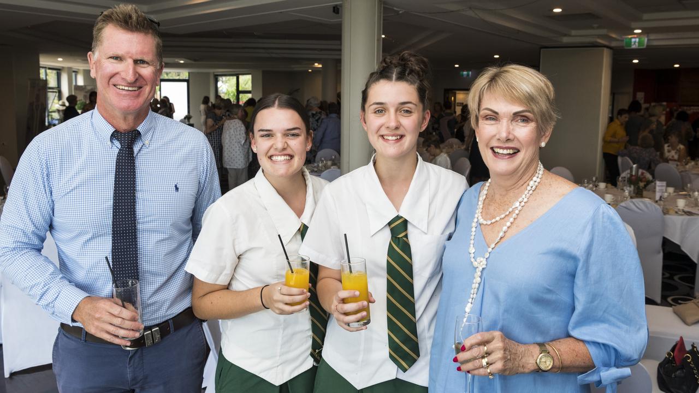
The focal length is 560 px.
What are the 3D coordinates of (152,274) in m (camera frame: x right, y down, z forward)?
(-0.64, 0.25, 1.80)

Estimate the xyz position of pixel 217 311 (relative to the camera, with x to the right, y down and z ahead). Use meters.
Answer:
(-0.42, 0.36, 1.75)

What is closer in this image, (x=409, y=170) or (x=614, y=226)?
(x=614, y=226)

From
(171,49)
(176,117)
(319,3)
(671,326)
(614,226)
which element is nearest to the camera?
(614,226)

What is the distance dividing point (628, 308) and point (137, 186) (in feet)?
4.84

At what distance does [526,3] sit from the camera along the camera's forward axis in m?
7.80

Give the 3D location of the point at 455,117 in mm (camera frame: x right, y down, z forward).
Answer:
(3096, -2300, 16250)

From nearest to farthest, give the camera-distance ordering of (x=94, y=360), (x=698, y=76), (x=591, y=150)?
1. (x=94, y=360)
2. (x=591, y=150)
3. (x=698, y=76)

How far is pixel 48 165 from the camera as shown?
1723 millimetres

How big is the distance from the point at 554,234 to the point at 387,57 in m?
0.76

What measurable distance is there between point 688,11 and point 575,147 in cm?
331

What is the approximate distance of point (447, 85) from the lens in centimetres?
2200

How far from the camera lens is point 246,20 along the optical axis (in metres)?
8.49

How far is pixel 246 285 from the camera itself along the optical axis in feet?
5.94

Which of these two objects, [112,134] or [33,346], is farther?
[33,346]

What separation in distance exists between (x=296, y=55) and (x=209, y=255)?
14.6m

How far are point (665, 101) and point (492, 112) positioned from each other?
2114cm

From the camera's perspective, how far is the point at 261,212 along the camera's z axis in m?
1.81

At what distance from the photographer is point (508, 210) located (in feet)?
5.15

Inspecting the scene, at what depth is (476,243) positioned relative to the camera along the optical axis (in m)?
1.58

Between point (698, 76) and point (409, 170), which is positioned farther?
point (698, 76)

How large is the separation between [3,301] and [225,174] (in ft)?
30.4

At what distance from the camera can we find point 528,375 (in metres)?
1.49
